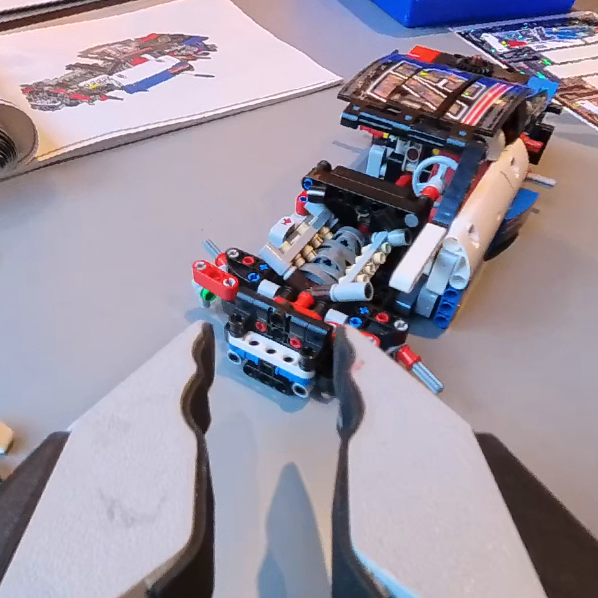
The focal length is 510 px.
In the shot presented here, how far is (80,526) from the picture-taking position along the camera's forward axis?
0.228 ft

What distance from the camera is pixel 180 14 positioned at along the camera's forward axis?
49.3 cm

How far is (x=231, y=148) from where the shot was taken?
1.143 feet

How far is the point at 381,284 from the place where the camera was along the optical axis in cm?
22.7

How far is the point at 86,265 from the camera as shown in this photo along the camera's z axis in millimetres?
260

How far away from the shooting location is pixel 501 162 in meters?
0.26

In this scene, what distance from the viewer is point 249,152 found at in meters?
0.35

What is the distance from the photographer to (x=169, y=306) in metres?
0.24
